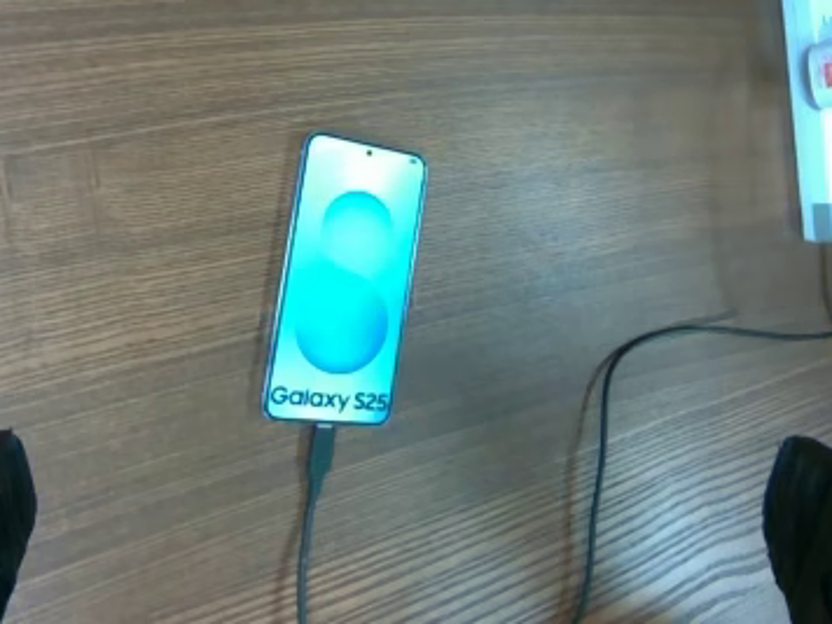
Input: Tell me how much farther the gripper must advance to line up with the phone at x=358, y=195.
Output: 0.284 m.
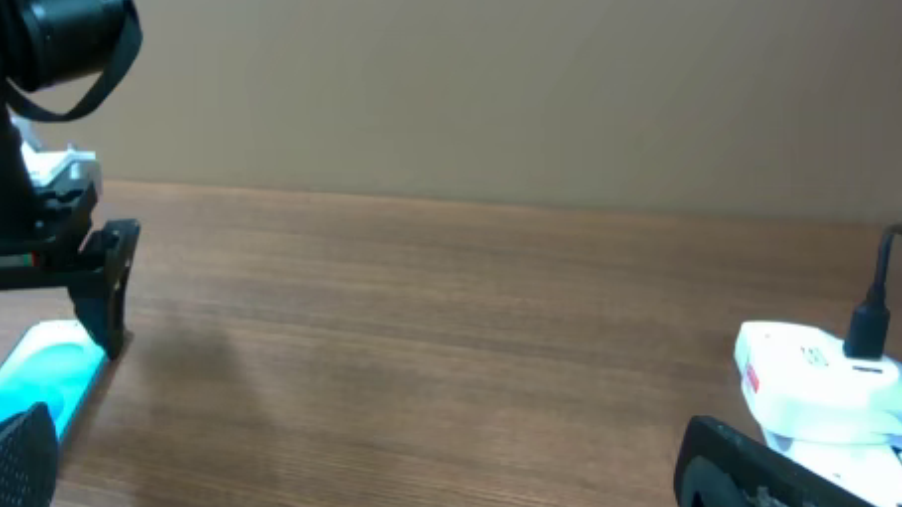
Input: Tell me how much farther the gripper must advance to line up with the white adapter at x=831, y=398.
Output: 0.158 m.
